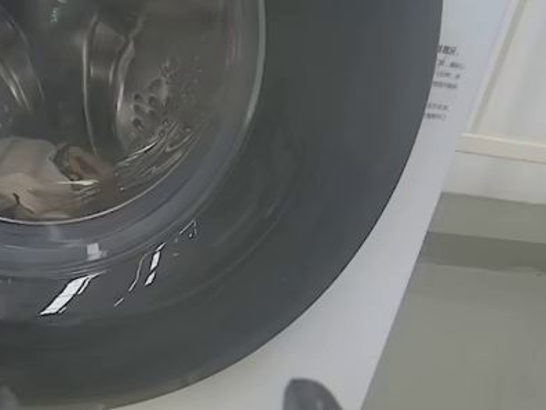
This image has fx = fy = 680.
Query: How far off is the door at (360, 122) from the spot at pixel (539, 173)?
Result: About 136.1 centimeters apart.
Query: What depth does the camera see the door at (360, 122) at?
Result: It's 39.4 centimeters away.
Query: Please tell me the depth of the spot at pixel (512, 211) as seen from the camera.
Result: 158.3 centimeters from the camera.
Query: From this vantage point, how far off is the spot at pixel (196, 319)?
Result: Close to 42.5 centimeters.
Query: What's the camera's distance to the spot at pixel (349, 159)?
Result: Around 40.2 centimeters.
